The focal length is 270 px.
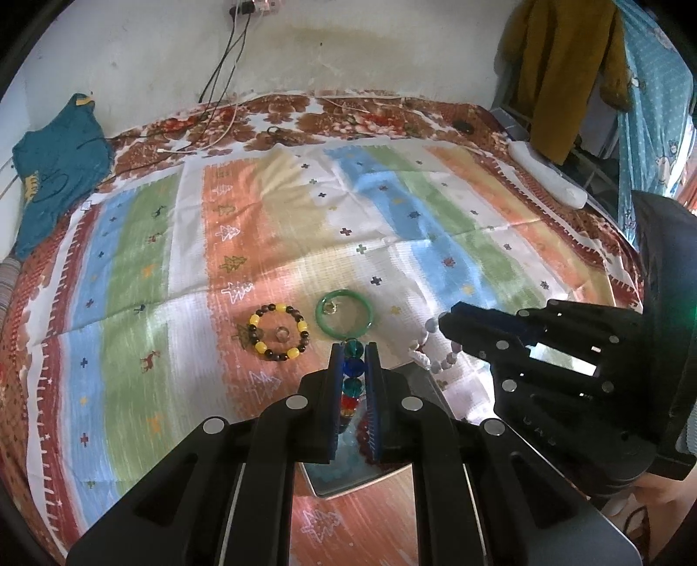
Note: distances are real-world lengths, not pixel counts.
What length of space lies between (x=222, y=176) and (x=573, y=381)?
2.083 feet

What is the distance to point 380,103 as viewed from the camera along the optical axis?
83.8 centimetres

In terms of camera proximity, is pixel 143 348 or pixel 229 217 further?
pixel 229 217

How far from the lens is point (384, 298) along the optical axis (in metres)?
0.368

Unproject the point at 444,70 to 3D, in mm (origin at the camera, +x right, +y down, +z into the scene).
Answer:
(404, -958, 841)

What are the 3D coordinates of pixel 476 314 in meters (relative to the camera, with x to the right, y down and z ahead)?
(0.075, 0.017, 0.151)

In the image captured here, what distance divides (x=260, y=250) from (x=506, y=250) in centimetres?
47.3

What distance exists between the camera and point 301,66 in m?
0.702

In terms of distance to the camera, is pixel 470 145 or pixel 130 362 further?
pixel 470 145

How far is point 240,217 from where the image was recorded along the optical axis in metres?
0.435

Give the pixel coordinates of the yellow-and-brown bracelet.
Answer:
(279, 333)

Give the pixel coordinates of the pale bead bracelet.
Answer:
(436, 348)

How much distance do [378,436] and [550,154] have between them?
1.185 meters

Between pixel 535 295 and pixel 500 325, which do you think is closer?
pixel 500 325

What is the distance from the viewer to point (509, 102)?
0.937 metres

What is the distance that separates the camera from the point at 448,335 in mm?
156

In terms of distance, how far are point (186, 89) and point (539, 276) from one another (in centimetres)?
117.3

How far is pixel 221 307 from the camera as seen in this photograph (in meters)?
0.318

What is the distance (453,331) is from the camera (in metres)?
0.151
